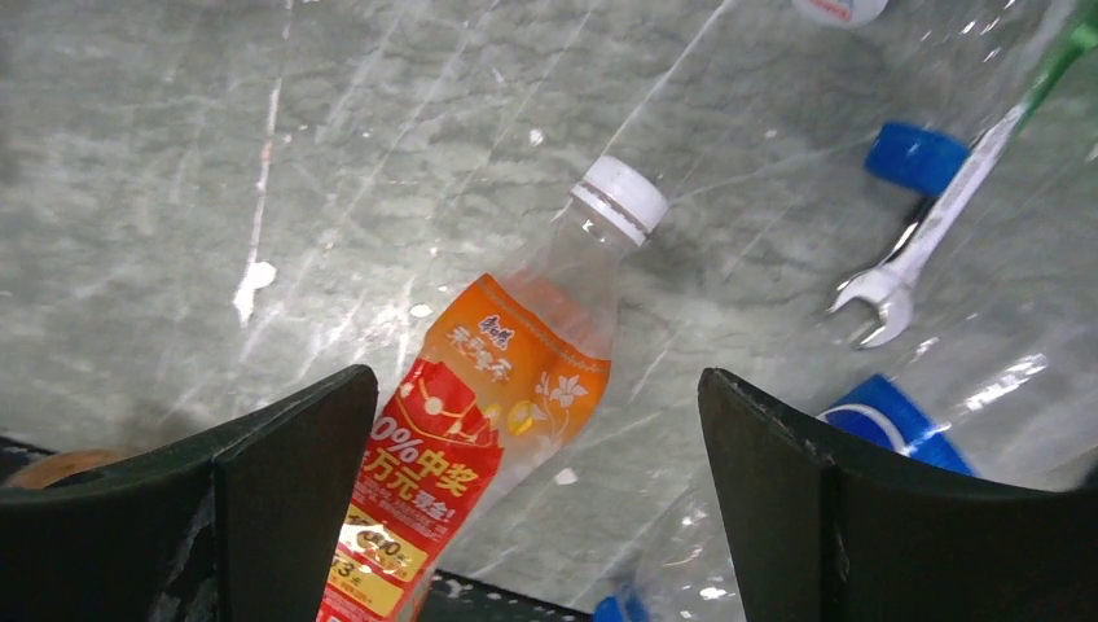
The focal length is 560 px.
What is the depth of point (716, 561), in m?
0.278
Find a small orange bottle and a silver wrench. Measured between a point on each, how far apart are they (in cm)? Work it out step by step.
Small orange bottle: at (501, 389), depth ≈ 15.1 cm
Silver wrench: at (882, 285), depth ≈ 23.6 cm
Gap in the image plane ≈ 15.5 cm
Depth gap = 23.6 - 15.1 = 8.5 cm
Distance = √(gap in the image plane² + depth gap²) = √(15.5² + 8.5²) = 17.7 cm
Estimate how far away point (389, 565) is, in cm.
14.5
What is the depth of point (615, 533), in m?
0.280
